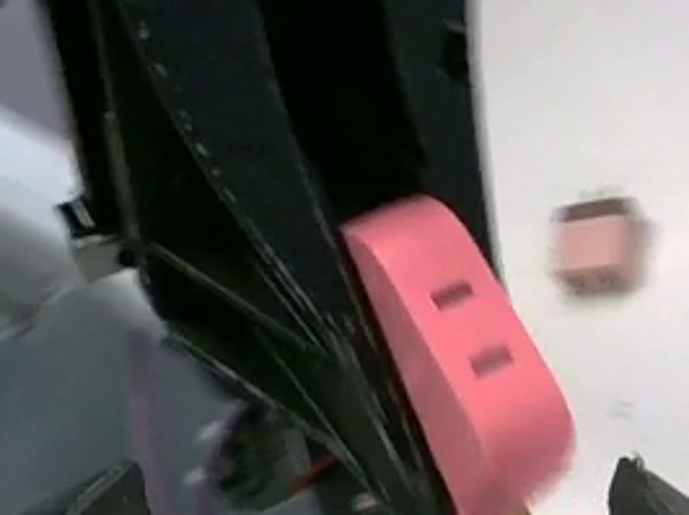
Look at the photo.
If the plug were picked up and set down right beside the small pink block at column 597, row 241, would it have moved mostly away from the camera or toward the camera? away from the camera
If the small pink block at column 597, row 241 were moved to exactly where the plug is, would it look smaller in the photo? no
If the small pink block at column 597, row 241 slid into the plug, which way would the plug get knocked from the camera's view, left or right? left
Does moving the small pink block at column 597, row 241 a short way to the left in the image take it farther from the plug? no
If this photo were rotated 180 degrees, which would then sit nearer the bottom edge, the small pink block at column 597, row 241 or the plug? the small pink block
